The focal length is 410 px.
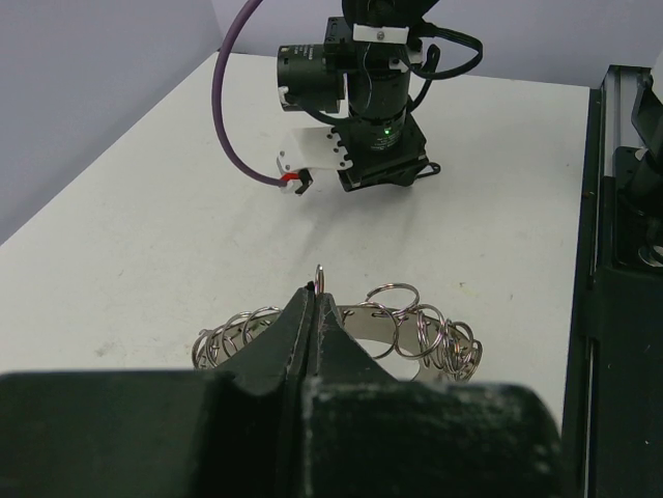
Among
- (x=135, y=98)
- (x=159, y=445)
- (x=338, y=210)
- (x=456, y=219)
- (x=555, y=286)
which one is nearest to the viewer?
(x=159, y=445)

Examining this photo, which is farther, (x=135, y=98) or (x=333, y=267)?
(x=135, y=98)

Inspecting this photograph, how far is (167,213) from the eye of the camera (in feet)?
1.821

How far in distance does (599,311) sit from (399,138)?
263 millimetres

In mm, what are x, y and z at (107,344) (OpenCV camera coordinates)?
(-240, 98, 436)

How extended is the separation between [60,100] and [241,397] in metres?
0.718

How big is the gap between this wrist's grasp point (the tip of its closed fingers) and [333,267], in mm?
317

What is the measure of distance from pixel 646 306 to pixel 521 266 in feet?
0.387

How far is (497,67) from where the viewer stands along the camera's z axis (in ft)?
2.303

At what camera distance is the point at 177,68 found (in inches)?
30.98

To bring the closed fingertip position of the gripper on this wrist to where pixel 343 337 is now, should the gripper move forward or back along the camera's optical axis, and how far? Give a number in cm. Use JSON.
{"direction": "back", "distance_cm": 5.1}

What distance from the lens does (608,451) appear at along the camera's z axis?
0.322 meters

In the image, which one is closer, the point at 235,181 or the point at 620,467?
the point at 620,467

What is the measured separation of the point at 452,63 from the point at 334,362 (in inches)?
30.11

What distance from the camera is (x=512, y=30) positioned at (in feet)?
2.137

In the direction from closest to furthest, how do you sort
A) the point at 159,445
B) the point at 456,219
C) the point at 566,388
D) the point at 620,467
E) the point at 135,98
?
the point at 159,445 → the point at 620,467 → the point at 566,388 → the point at 456,219 → the point at 135,98

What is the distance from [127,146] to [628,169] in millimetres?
723

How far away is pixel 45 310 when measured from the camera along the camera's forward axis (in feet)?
1.557

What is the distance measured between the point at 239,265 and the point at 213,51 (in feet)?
1.976

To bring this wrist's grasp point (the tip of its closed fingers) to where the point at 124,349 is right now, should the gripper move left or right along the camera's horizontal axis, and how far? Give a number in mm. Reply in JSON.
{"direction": "left", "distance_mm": 213}

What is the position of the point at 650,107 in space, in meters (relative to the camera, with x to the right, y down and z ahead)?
(0.300, -0.136, 0.376)

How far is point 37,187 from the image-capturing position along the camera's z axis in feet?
1.955

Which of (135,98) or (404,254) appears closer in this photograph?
(404,254)

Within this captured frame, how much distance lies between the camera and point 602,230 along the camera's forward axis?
450mm

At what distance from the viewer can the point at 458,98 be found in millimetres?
641

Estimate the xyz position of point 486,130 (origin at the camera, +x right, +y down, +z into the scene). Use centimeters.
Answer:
(22.6, -17.8, 58.4)

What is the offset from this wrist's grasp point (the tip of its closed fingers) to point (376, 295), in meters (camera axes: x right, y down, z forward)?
(0.056, 0.027, 0.287)
